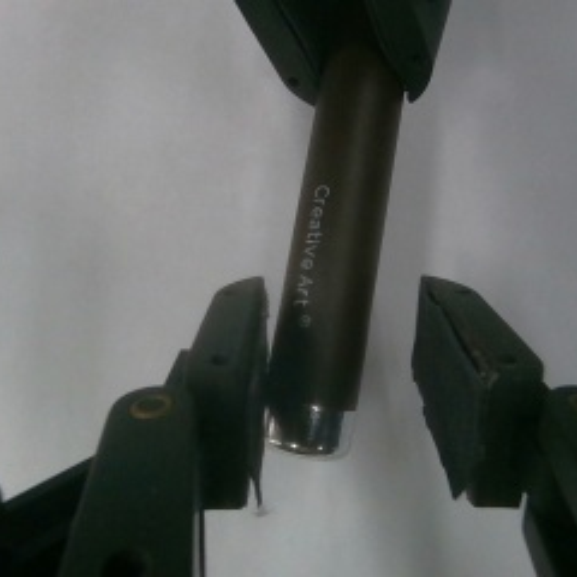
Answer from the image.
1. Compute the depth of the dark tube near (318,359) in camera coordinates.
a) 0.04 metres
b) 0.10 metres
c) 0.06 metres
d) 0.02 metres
b) 0.10 metres
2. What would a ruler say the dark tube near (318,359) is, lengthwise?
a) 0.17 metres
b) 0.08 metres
b) 0.08 metres
